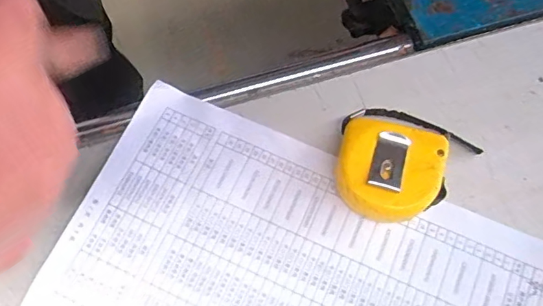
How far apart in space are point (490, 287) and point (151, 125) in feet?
0.793

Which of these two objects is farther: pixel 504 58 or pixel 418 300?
pixel 504 58

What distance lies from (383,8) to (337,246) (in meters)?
0.206

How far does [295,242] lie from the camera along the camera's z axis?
315mm

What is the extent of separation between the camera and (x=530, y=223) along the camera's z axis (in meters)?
0.316

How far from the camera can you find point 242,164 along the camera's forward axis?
33.4 centimetres

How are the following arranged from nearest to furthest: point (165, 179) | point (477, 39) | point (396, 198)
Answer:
point (396, 198)
point (165, 179)
point (477, 39)

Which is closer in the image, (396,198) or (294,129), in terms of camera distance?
(396,198)

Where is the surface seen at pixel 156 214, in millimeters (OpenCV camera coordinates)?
(-74, 40, 320)

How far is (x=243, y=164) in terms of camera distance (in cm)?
33.4

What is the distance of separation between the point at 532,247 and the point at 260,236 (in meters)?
0.171

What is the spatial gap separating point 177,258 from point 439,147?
0.177 metres

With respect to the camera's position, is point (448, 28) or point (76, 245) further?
point (448, 28)

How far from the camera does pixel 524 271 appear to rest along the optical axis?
0.305 meters

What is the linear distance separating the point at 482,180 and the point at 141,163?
227 millimetres

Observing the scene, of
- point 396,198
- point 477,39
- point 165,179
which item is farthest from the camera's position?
point 477,39

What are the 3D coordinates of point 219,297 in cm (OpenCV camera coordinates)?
(-3.2, 8.9, 30.4)

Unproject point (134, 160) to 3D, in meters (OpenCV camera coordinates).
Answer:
(-0.092, 0.005, 0.331)

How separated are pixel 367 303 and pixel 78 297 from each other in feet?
0.576

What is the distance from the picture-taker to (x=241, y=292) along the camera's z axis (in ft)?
1.000

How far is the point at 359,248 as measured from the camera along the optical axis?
31.3cm

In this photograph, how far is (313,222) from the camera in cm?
31.9

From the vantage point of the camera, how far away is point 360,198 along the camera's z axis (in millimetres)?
300
